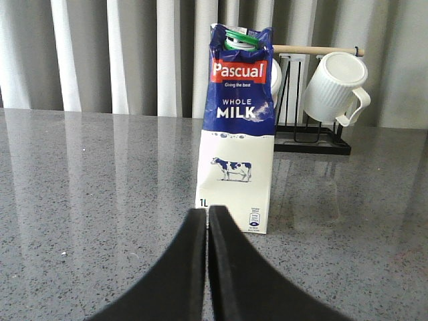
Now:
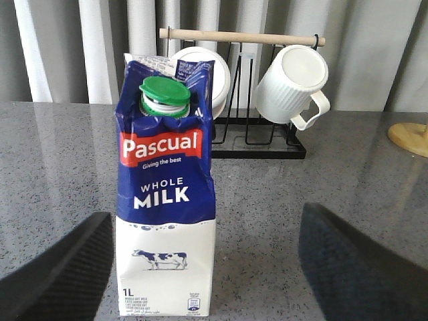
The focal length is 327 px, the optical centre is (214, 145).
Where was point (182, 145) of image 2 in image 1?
[252, 74]
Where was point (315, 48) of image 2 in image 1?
[355, 56]
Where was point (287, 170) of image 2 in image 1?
[333, 161]
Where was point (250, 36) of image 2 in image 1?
[298, 48]
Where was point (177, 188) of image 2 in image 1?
[247, 107]
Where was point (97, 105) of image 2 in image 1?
[164, 117]
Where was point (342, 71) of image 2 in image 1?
[384, 90]
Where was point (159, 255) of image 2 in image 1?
[231, 163]
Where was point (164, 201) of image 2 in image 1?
[237, 116]
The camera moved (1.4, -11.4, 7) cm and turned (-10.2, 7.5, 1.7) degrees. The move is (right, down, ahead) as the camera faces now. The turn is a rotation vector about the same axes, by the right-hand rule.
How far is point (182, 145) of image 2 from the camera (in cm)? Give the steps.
Match in image 1: (252, 74)
Lens distortion: small
Without the rotation = (252, 74) rotated by (10.2, -7.5, -1.7) degrees = (207, 10)
Disparity in y = 10 - 145 = -135 px
Pixels from centre = 10 - 145 = -135 px
Depth = (focal length * move down - pixels from centre * move ahead) / disparity = (327 * (-11.4) - (-135) * 7) / (-135) = (-3727.8 - (-945)) / (-135) = -2782.8 / (-135) = 20.6 cm
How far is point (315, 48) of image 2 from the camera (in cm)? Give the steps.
Match in image 1: (355, 56)
Lens distortion: small
Without the rotation = (355, 56) rotated by (10.2, -7.5, -1.7) degrees = (311, -8)
Disparity in y = -8 - 48 = -56 px
Pixels from centre = -8 - 145 = -153 px
Depth = (focal length * move down - pixels from centre * move ahead) / disparity = (327 * (-11.4) - (-153) * 7) / (-56) = (-3727.8 - (-1071)) / (-56) = -2656.8 / (-56) = 47.4 cm
